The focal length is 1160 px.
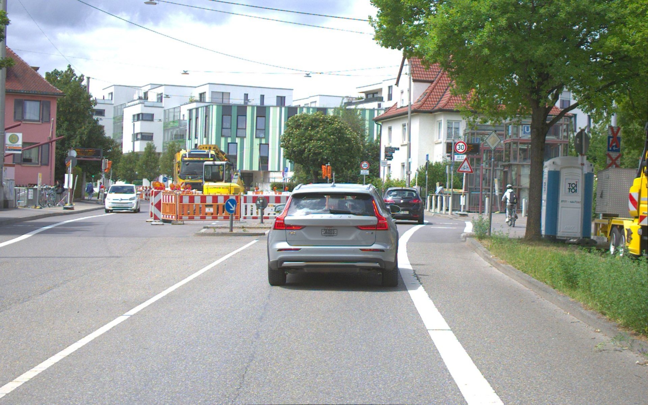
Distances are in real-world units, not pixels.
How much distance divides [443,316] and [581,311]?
162cm

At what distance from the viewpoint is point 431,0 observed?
27383mm

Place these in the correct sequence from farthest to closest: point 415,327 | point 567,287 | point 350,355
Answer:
1. point 567,287
2. point 415,327
3. point 350,355

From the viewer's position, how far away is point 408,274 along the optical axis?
61.9 feet

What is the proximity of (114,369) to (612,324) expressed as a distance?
5.33m

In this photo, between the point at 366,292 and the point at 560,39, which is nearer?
the point at 366,292

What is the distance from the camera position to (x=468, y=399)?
817cm

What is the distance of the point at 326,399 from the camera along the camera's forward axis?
809 cm

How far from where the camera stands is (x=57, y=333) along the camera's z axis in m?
11.3

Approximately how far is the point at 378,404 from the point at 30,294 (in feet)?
27.9

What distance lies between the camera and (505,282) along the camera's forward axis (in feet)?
58.1

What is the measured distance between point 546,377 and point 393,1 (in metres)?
20.4

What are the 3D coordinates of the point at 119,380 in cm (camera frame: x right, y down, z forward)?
(-153, 136, 873)

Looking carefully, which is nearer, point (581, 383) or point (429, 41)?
point (581, 383)

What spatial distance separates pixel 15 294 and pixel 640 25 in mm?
16002

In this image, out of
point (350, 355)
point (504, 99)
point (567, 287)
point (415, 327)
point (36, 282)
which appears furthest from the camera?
point (504, 99)

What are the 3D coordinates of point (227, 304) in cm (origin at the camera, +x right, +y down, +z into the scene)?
(-115, 128, 1401)

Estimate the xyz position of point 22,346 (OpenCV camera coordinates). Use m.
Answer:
(-2.72, 1.34, 10.49)

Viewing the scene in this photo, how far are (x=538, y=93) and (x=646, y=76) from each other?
253cm

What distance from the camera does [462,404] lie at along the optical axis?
313 inches

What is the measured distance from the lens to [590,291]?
14713 mm

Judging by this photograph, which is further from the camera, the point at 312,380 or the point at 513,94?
the point at 513,94

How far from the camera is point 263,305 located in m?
14.1
